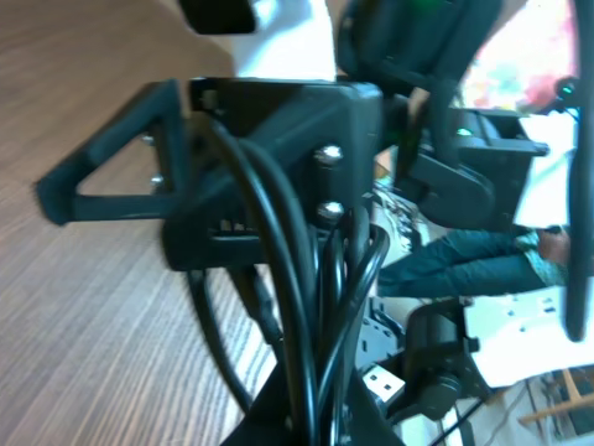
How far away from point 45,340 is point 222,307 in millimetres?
156

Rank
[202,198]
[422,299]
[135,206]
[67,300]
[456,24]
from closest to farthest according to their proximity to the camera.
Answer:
[202,198], [135,206], [456,24], [67,300], [422,299]

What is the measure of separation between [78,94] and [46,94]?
3.5cm

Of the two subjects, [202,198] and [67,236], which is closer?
[202,198]

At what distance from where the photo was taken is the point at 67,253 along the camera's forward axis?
35.8 centimetres

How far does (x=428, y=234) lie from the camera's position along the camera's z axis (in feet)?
8.631

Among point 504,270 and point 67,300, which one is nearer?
point 67,300

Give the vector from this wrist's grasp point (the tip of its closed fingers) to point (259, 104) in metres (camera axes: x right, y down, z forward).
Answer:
(-0.020, -0.083, 0.074)

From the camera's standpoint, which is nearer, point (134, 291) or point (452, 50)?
point (452, 50)

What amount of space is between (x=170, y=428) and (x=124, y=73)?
44.5cm

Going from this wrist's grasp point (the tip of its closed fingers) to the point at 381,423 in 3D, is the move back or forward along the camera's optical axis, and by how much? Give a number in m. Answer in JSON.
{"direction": "back", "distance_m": 0.036}

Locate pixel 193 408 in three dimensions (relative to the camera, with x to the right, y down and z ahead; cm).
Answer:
(-8.7, 15.6, 34.2)

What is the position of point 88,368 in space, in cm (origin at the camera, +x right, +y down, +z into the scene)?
(-16.0, 11.2, 31.5)

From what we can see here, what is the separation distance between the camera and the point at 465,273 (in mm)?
1536

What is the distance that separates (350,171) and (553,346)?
0.885 feet

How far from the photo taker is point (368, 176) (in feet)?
0.497

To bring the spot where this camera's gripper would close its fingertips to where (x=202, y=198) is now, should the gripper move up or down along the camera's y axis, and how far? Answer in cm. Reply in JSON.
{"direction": "up", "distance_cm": 4.1}

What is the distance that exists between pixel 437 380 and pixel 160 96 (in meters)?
0.303

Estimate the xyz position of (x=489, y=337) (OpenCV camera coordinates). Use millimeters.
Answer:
(158, 94, 319)

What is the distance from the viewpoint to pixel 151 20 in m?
0.666

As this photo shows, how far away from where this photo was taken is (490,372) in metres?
0.325

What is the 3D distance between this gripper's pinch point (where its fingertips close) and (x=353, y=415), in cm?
3.4

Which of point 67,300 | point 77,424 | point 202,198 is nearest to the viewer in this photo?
point 202,198

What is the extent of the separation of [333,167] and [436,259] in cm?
163.9

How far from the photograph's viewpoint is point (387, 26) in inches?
8.14

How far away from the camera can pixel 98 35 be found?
22.12 inches

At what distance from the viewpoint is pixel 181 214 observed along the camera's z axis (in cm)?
11.2
